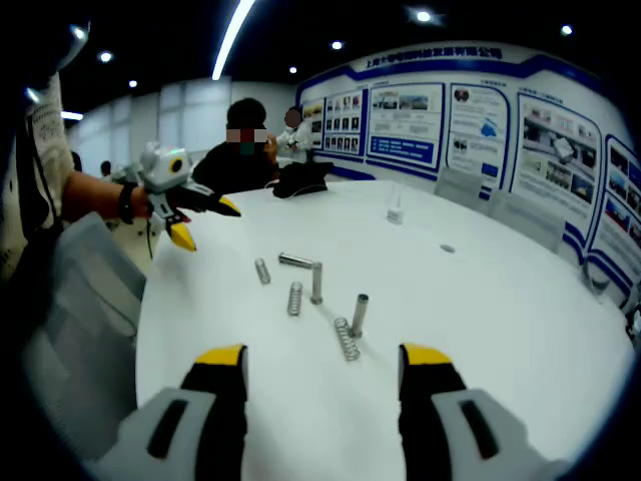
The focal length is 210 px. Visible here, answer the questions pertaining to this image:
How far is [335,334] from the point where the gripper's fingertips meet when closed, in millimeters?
106

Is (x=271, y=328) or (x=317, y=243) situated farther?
(x=317, y=243)

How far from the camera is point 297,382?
16.8cm

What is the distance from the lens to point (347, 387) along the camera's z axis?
16.6 centimetres

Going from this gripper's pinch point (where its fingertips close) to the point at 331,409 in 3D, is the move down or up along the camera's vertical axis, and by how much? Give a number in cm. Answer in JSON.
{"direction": "down", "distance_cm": 7.8}

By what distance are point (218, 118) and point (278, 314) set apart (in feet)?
15.469

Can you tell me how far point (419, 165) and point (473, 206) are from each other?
90.9cm

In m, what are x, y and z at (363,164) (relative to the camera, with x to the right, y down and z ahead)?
(0.578, -1.248, 2.949)

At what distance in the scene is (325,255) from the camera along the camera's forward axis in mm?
381

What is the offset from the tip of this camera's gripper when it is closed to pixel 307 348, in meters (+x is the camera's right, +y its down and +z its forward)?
(-0.021, 0.044, 0.080)

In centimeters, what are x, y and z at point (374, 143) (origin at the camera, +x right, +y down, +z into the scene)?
(69.6, -146.5, 264.5)

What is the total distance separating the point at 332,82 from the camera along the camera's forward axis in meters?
2.933

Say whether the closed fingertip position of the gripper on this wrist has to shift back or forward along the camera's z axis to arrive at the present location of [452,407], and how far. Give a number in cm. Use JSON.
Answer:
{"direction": "back", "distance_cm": 8.0}

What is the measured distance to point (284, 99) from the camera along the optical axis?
12.935 feet

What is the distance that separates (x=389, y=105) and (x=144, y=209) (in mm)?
2881

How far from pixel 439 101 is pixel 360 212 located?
2.114m

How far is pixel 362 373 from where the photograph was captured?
7.07 inches

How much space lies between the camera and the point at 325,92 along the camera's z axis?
10.378 ft

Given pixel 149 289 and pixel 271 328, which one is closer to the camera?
pixel 271 328

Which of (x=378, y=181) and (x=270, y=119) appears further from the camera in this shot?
(x=270, y=119)

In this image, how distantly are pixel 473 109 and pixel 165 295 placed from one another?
2.462 m

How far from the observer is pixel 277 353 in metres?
0.196

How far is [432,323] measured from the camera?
23.7cm

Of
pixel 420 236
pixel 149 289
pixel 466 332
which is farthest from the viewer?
pixel 420 236

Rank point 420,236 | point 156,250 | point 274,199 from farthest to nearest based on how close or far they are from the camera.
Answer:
1. point 274,199
2. point 420,236
3. point 156,250

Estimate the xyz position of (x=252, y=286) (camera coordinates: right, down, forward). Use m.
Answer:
(-0.103, 0.055, 0.290)

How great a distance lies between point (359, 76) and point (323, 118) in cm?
117.2
